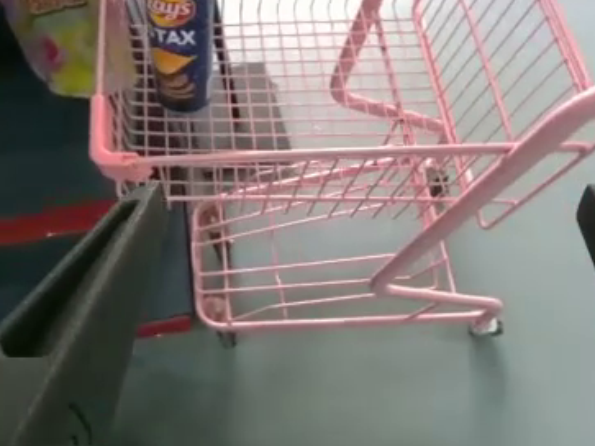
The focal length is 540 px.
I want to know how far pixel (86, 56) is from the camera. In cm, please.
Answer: The depth is 73.2 centimeters.
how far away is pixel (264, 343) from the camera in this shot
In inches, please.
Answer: 45.1 inches.
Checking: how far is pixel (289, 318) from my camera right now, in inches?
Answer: Looks like 44.8 inches.
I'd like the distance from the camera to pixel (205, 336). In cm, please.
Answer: Its depth is about 115.2 centimeters.
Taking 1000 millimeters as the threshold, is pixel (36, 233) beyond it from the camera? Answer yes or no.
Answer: No.
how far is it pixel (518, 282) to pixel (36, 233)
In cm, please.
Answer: Around 96.6 centimeters.
